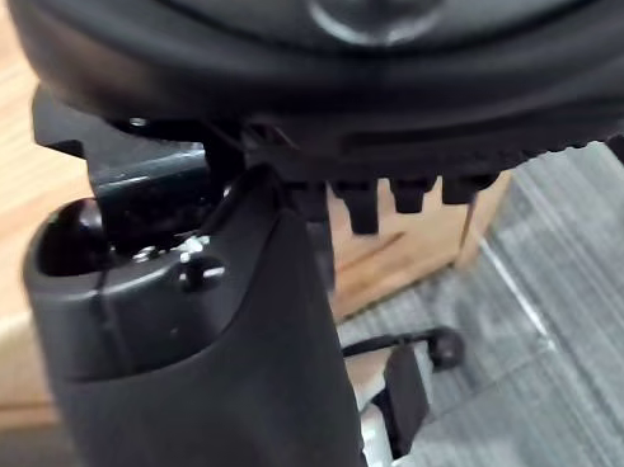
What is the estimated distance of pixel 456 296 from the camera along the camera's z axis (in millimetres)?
598

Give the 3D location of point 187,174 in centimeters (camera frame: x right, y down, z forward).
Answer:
(-1.9, -0.9, 6.1)

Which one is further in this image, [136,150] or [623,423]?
[623,423]

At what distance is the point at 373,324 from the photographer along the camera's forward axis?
0.61 meters

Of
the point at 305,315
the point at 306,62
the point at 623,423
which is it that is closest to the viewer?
the point at 306,62

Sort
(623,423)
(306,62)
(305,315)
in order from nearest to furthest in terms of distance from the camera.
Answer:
(306,62) < (305,315) < (623,423)

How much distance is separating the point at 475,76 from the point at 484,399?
621 mm

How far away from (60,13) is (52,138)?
0.02 m

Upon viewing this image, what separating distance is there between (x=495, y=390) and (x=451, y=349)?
0.266 feet

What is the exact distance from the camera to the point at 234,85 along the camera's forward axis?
0.172 ft

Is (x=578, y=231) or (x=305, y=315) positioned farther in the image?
(x=578, y=231)

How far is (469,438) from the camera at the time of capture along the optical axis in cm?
55.5

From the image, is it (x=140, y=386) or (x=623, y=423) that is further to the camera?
(x=623, y=423)

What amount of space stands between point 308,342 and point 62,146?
0.181 feet

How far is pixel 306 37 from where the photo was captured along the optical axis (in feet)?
0.16

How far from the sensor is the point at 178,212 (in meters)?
0.06

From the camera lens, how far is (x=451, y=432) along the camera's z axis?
0.56m

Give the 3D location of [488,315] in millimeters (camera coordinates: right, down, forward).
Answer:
(274, 127, 584)

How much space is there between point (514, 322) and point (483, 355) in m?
0.07

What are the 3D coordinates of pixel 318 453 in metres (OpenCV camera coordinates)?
(0.001, 0.045, 0.080)

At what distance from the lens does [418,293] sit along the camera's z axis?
0.61 meters

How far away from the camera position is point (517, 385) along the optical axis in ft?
1.82
